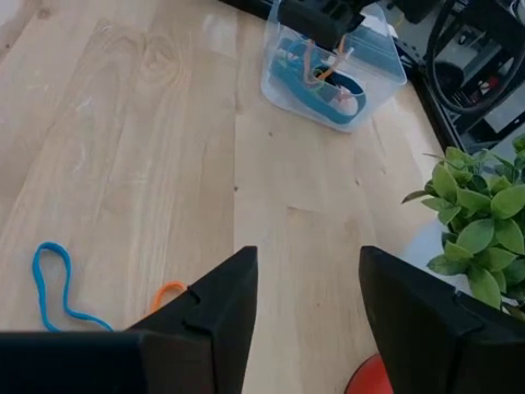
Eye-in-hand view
If you want to line up with the plant, is it a left or a right move? Answer in a sentence.
Answer: In this image, the plant sits on the gripper's right.
